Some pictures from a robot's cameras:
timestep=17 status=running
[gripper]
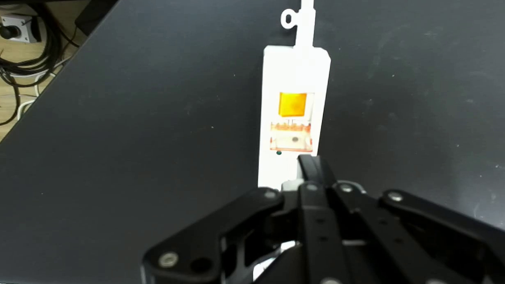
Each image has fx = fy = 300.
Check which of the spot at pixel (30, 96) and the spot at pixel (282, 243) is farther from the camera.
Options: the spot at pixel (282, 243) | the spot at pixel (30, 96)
the spot at pixel (30, 96)
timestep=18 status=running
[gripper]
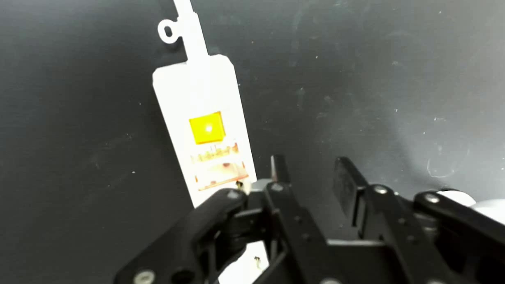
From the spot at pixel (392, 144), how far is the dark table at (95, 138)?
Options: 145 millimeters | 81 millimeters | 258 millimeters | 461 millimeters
258 millimeters
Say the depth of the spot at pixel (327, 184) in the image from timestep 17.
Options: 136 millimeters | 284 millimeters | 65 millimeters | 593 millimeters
136 millimeters
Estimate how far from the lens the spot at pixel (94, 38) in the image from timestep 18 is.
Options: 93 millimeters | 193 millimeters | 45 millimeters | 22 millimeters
193 millimeters
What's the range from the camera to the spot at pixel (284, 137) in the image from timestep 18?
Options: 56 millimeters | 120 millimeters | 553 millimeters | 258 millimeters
258 millimeters
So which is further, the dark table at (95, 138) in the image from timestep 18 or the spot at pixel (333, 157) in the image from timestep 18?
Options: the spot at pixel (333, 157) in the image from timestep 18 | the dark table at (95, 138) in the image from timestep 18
the spot at pixel (333, 157) in the image from timestep 18
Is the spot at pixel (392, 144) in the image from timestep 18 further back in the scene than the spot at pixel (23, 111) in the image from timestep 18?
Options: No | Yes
Yes
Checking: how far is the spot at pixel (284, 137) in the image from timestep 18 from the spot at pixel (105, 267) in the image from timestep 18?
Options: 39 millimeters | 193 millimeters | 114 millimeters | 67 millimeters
193 millimeters
